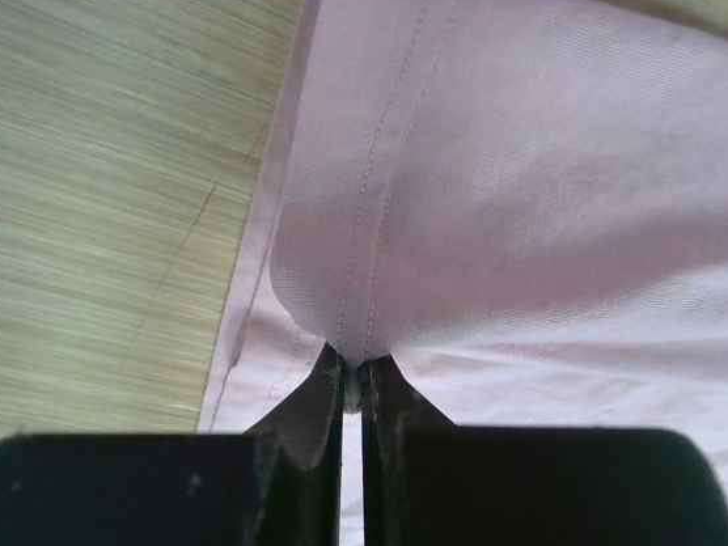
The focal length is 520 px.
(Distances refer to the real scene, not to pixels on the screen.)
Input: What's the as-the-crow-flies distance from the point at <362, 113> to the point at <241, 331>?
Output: Approx. 9.5 centimetres
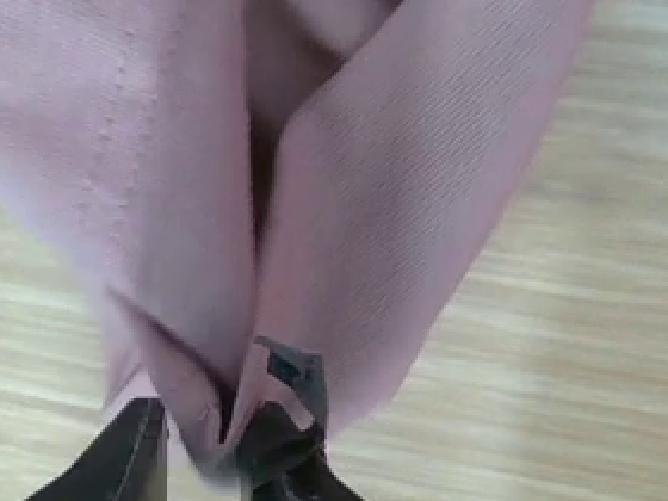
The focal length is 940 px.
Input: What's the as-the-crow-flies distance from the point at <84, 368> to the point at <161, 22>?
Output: Approx. 10.6 centimetres
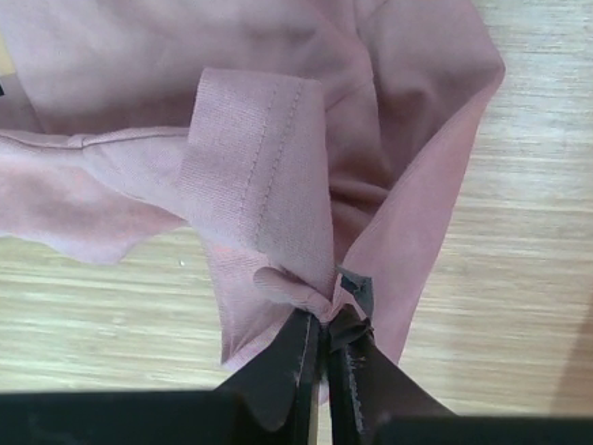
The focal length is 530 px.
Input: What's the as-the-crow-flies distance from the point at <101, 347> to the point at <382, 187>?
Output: Approx. 18.6 centimetres
